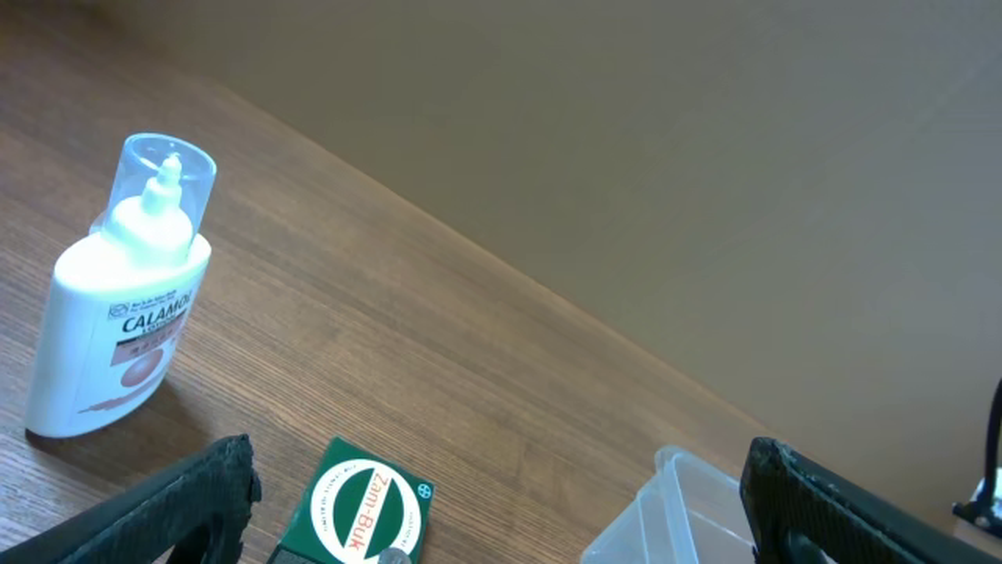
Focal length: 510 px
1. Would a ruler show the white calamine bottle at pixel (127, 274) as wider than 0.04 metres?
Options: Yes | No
Yes
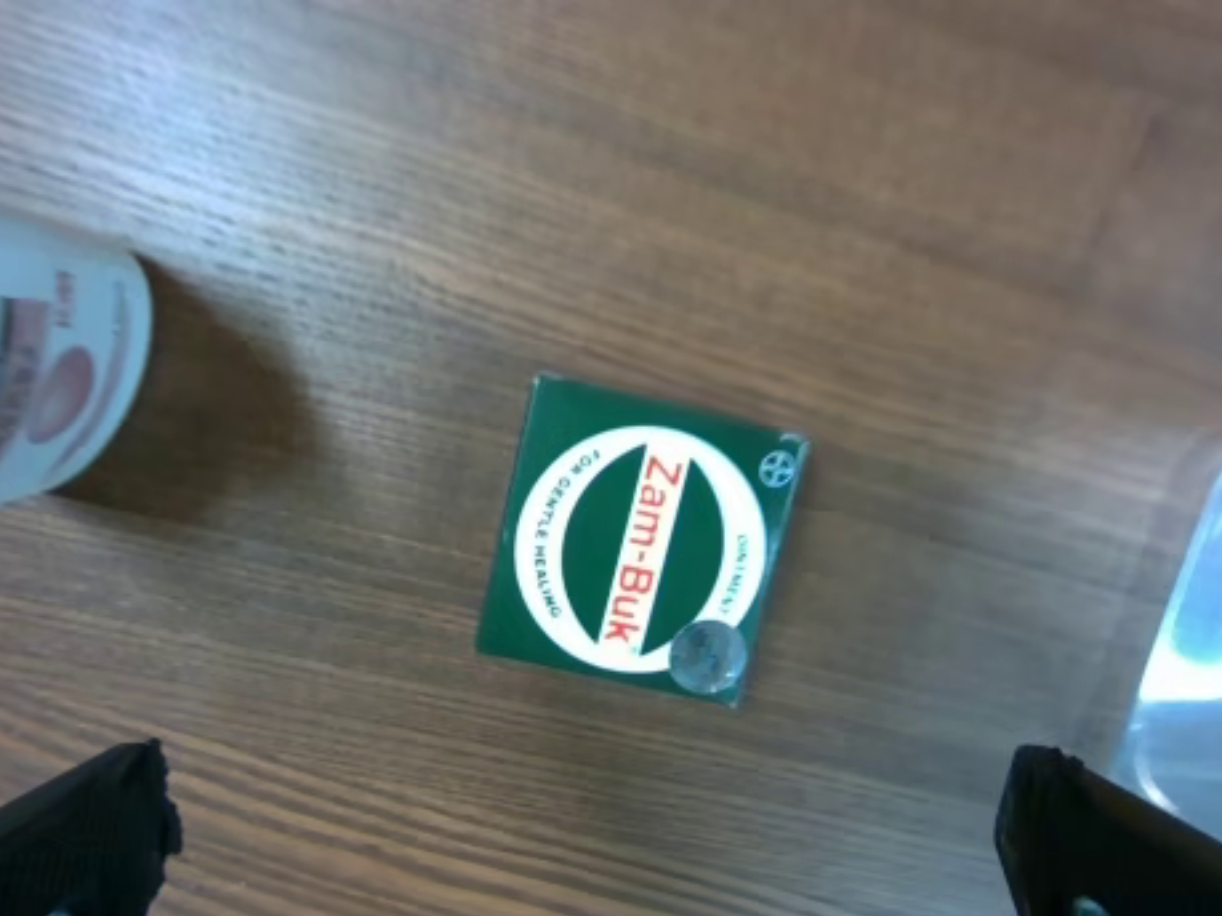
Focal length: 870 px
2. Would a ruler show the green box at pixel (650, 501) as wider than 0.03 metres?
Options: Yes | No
Yes
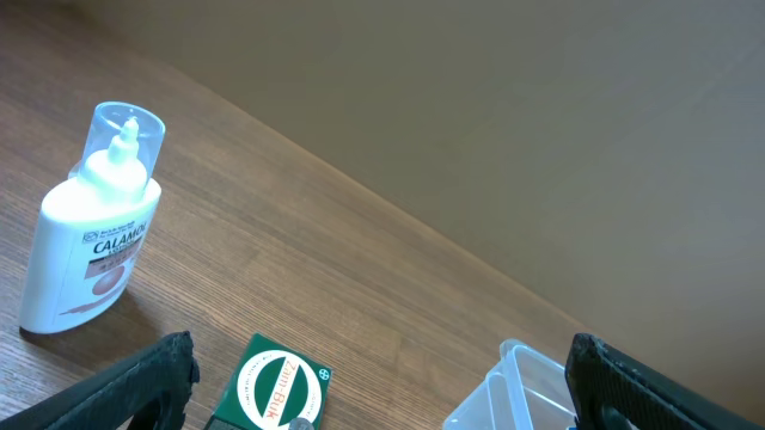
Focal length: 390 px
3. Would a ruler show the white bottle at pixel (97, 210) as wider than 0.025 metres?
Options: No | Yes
Yes
